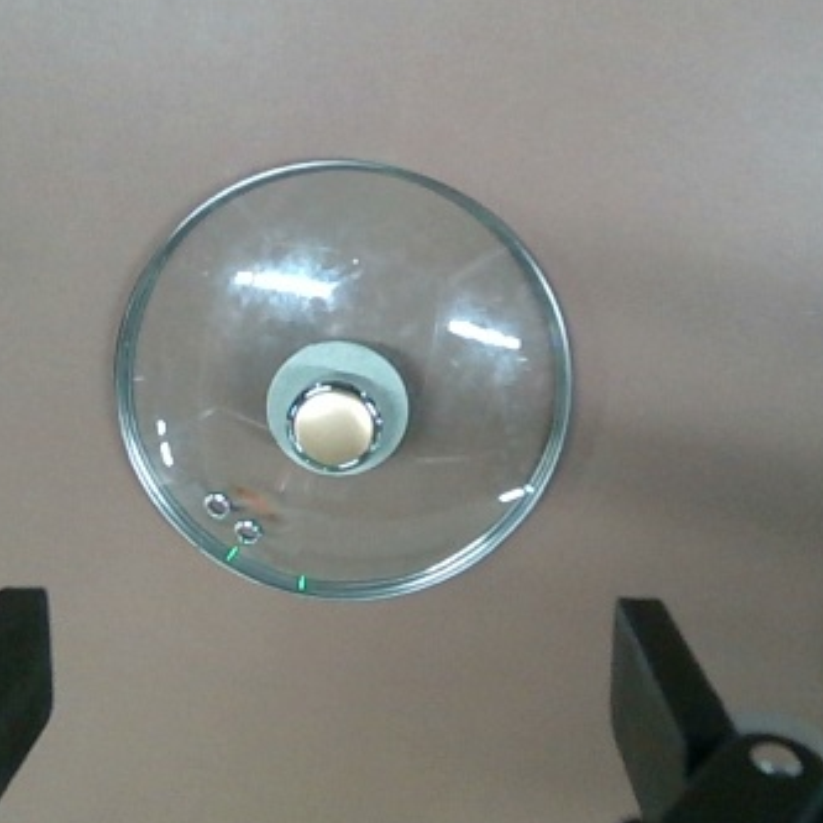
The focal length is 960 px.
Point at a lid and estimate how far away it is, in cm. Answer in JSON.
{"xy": [344, 364], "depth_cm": 47.7}
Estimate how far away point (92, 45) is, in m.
0.48
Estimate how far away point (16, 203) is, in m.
0.49
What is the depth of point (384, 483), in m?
0.52
